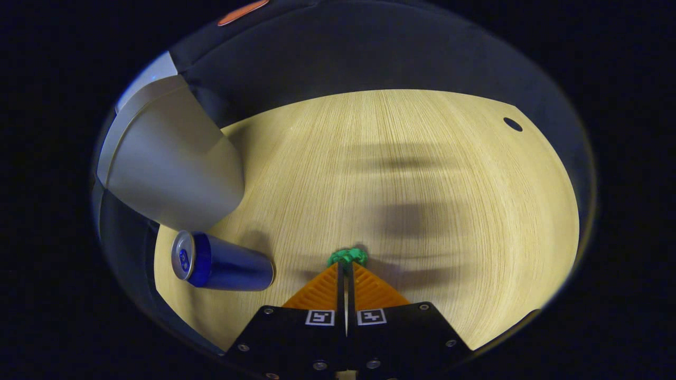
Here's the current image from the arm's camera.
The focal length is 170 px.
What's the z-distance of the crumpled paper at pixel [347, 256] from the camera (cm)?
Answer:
Around 14.5 cm.
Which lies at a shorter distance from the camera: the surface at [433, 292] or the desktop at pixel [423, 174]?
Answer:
That would be the surface at [433, 292].
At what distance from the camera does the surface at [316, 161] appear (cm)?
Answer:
Depth: 22.7 cm.
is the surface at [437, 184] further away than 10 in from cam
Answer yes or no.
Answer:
no
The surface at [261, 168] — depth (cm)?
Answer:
About 25.0 cm from the camera.
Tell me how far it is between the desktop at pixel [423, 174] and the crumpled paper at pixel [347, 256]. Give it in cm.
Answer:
The distance is about 13.6 cm.
